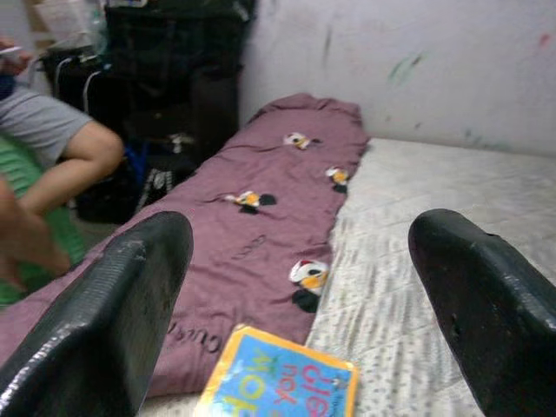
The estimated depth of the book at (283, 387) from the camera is 46.2cm.
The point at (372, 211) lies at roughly 91.1cm from the camera.
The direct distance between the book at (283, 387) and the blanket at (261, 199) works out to 53.4cm.
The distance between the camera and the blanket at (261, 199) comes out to 92.7cm.
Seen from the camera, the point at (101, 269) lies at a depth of 6.5cm.
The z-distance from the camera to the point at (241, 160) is 115.6cm.
